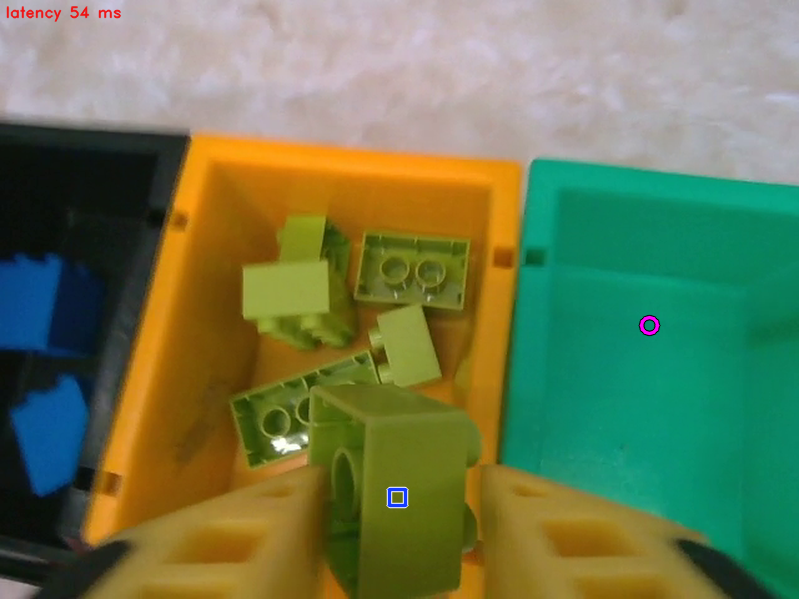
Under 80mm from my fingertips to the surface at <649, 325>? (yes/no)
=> No
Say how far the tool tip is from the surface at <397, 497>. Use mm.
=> 15
